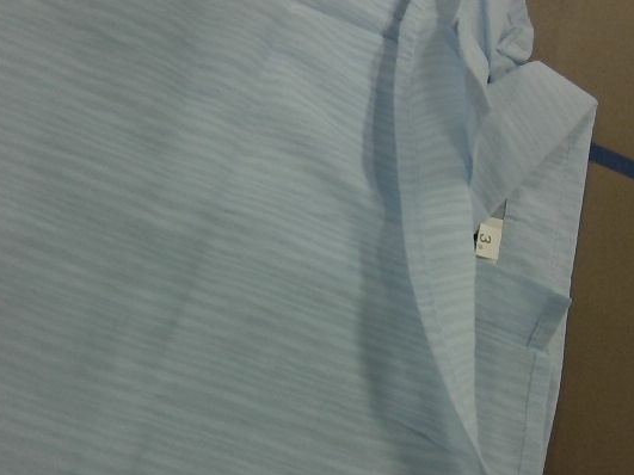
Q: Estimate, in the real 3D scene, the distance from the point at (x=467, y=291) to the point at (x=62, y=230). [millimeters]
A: Best guess: 165 millimeters.
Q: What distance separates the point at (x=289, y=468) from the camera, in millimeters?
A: Close to 209 millimeters.
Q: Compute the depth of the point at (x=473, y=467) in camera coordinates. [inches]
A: It's roughly 8.9 inches from the lens.
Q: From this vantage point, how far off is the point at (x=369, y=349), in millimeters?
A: 226 millimeters, roughly.
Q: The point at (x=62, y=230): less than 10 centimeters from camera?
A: No.
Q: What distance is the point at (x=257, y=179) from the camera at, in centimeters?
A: Its depth is about 22.4 centimeters.
